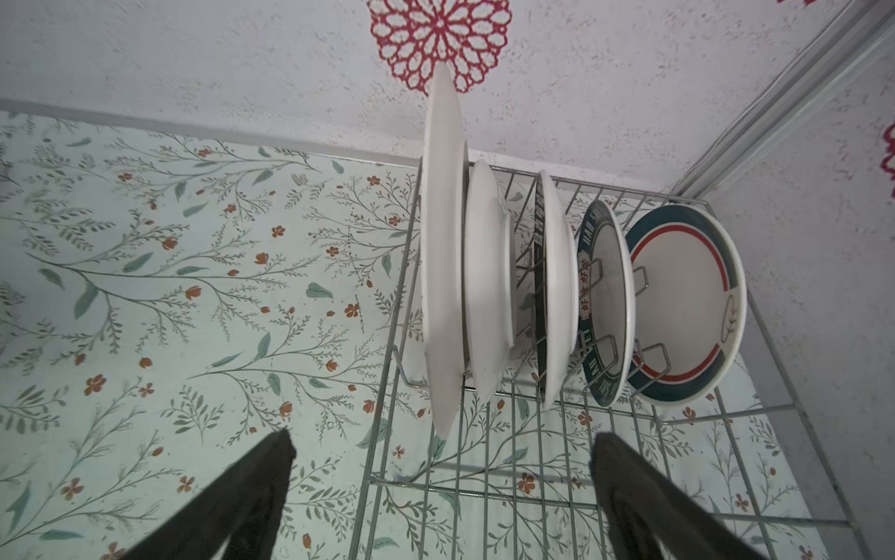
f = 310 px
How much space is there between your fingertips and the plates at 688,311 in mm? 295
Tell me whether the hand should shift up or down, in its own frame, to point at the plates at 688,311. down
